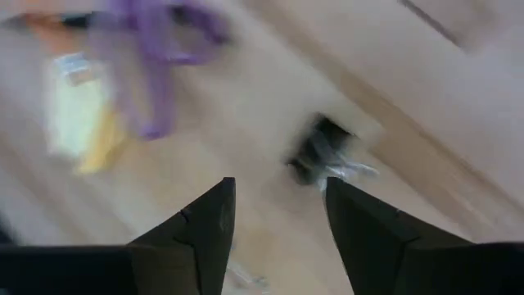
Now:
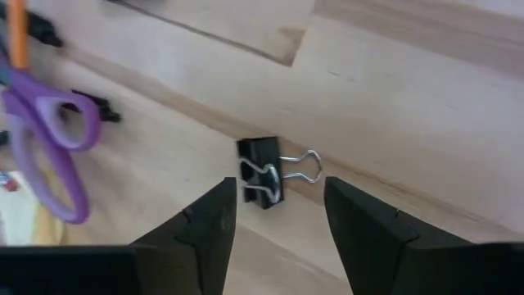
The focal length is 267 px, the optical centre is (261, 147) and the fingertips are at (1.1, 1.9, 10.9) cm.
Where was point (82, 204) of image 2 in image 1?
[162, 123]
